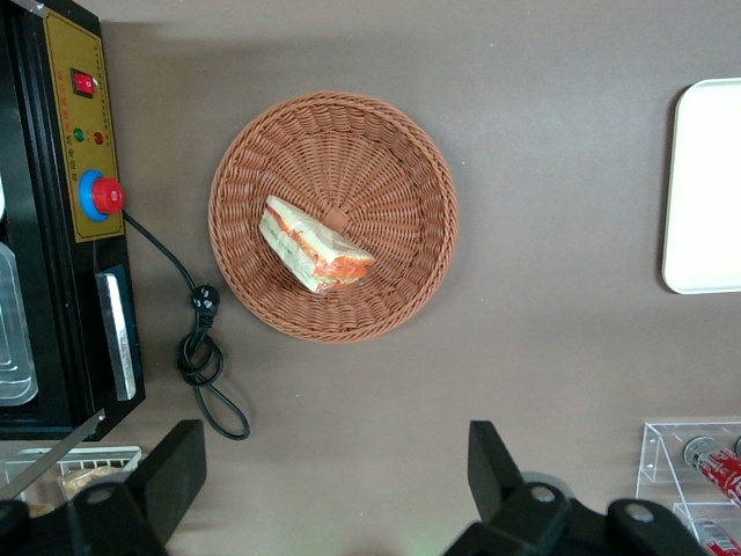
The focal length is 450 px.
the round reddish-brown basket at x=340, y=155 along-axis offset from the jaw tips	0.41m
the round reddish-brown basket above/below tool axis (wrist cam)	up 0.14m
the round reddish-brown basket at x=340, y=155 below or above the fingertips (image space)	above
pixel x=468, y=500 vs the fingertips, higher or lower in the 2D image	lower
